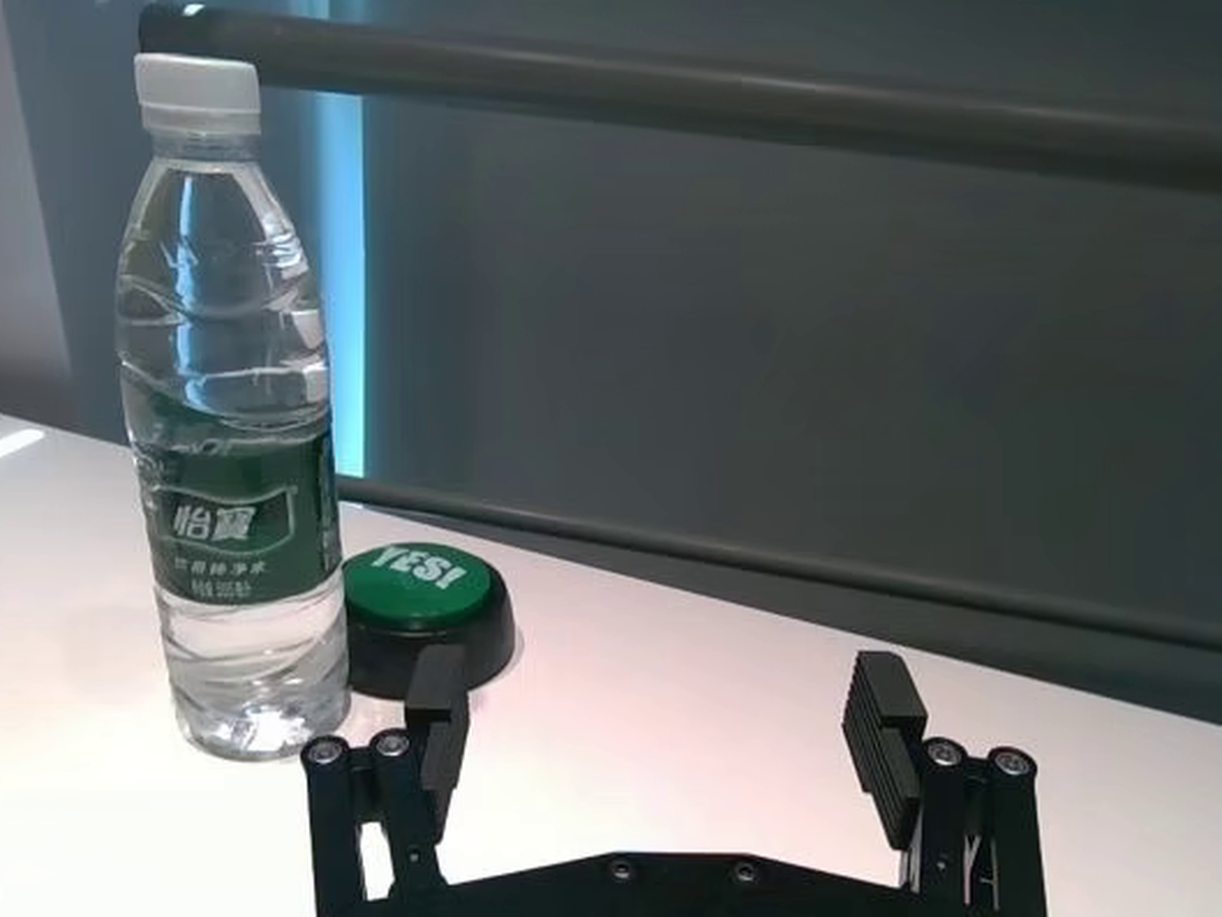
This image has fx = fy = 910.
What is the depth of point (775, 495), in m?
0.962
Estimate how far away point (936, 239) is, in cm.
80.7
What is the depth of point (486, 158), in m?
0.880
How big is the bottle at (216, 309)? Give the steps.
True size ≈ 22.2 cm
Edges: (190, 58), (265, 757)
Size in pixels = sqrt((265 - 190)^2 + (757 - 58)^2) = 703 px
